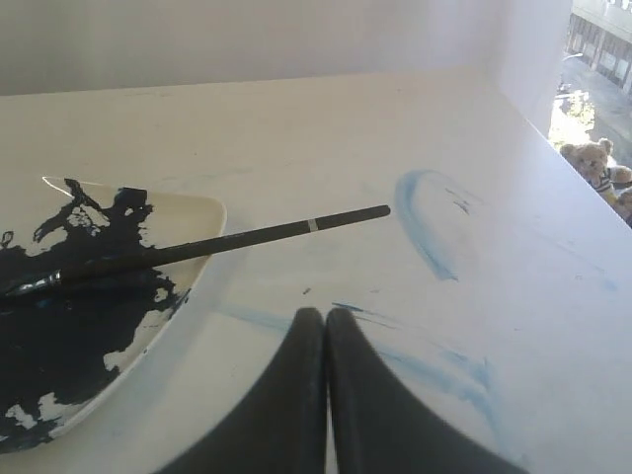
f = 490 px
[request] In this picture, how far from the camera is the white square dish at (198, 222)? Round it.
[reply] Roughly 16 inches.
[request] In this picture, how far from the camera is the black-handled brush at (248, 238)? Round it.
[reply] Roughly 16 inches.
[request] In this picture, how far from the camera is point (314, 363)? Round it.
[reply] Roughly 4 inches.
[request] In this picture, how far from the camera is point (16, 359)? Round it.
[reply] Roughly 12 inches.
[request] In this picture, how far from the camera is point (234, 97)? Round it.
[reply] Roughly 26 inches.
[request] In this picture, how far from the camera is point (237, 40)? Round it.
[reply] Roughly 28 inches.
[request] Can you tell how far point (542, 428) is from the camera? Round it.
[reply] 11 inches.
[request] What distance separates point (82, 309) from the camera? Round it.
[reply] That's 14 inches.
